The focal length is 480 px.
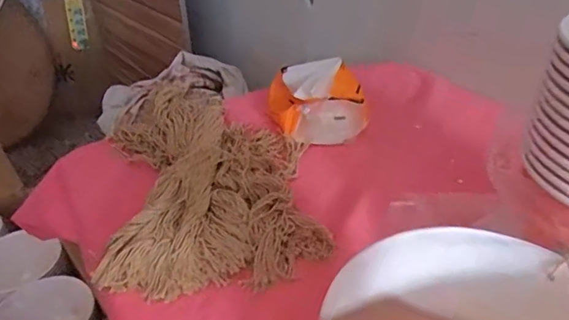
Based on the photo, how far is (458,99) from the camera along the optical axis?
80.3cm

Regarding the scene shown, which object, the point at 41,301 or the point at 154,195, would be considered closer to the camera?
the point at 154,195

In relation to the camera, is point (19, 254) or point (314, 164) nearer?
point (314, 164)

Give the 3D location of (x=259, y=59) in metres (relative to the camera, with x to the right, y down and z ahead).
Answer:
(-0.092, -0.370, 1.786)

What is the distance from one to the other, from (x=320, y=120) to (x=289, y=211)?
192 millimetres

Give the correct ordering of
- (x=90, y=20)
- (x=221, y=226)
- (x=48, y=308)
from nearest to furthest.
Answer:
(x=221, y=226)
(x=48, y=308)
(x=90, y=20)

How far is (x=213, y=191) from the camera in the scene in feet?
1.637

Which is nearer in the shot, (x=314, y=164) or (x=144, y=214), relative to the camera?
(x=144, y=214)

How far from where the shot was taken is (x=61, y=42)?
7.440ft

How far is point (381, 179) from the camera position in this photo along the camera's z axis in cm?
56.1

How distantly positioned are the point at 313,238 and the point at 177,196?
0.479ft

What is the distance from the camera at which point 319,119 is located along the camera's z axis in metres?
0.652

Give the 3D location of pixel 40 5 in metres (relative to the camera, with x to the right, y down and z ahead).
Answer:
(-1.086, -0.690, 2.157)

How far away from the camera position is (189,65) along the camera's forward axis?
1273 mm

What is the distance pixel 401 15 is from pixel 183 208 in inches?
28.95

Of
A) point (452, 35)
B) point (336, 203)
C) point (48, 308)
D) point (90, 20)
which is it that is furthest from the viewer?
point (90, 20)

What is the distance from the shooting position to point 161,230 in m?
0.481

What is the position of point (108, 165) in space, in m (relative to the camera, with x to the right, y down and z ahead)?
(-0.231, 0.008, 0.636)

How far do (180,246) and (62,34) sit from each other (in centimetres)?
212.7

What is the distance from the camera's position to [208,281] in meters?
0.448

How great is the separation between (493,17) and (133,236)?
0.881m

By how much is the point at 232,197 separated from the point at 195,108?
0.183m

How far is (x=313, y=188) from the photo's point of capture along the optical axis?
1.907 ft
